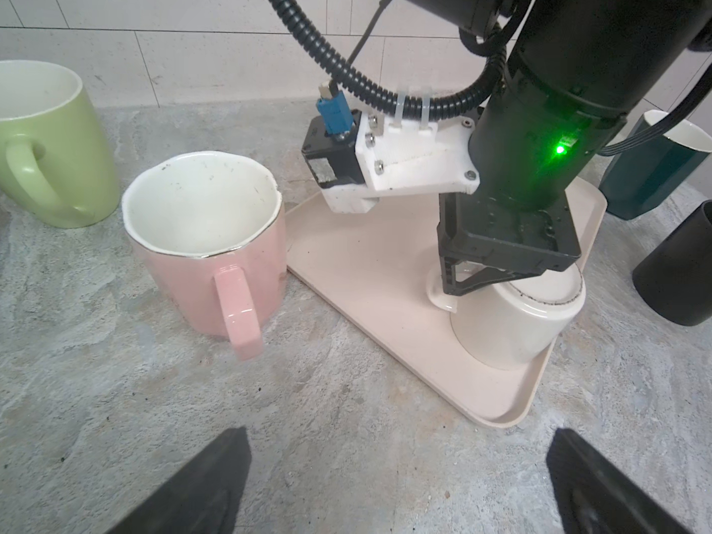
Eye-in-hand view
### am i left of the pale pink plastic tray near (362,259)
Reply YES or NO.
NO

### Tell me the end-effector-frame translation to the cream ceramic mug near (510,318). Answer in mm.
right: 77, down: 61, forward: 127

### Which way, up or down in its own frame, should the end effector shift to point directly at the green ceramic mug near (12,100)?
up

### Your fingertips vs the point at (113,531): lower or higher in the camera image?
higher

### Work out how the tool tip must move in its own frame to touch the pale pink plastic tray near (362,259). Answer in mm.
left: 37, down: 71, forward: 224

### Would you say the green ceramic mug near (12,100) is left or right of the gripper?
left

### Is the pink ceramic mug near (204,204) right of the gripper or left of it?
left

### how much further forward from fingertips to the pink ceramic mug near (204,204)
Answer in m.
0.159

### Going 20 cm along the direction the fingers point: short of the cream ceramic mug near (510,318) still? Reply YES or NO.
NO

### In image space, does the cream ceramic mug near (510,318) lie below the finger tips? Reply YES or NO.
NO

